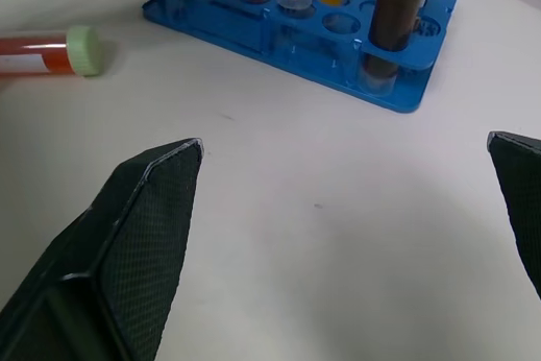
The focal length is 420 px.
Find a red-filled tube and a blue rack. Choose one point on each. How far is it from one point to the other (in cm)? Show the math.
Red-filled tube: pixel (73, 52), depth ≈ 26.8 cm
Blue rack: pixel (272, 37), depth ≈ 32.4 cm
Difference in the image plane ≈ 12.7 cm
Depth difference = 32.4 - 26.8 = 5.6 cm
Total distance = √(difference in the image plane² + depth difference²) = √(12.7² + 5.6²) = 13.9 cm
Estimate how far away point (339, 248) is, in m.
0.221
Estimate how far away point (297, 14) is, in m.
0.296
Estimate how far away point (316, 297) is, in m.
0.202
